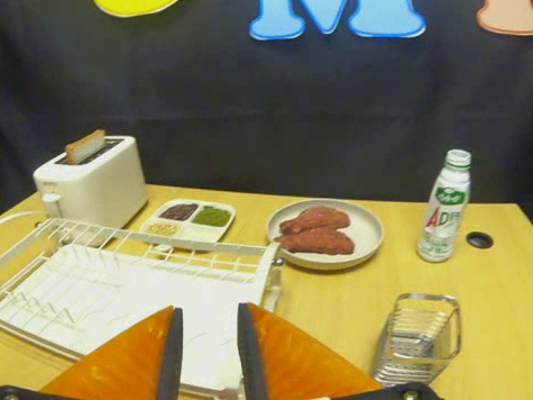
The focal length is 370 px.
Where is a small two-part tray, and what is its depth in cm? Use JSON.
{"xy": [194, 220], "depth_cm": 68.6}
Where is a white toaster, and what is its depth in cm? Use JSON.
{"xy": [94, 190], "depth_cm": 61.4}
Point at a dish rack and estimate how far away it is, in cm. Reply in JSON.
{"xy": [84, 276], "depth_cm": 53.9}
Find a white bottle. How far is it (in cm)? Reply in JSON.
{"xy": [449, 198], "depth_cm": 45.0}
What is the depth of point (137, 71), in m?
0.82
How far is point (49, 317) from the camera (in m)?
0.44
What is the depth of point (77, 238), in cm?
59.3
